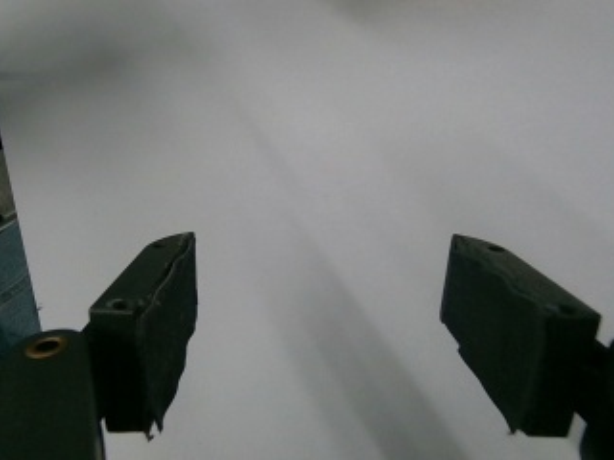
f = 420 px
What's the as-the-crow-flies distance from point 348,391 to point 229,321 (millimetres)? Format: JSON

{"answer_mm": 59}

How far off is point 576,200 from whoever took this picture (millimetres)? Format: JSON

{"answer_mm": 180}

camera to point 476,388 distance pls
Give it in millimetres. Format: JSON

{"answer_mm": 150}

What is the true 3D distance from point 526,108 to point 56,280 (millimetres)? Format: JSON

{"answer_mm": 256}

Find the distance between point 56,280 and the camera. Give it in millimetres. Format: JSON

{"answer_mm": 214}

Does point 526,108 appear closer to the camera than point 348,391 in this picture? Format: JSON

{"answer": false}

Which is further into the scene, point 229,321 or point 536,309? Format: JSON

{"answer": "point 229,321"}

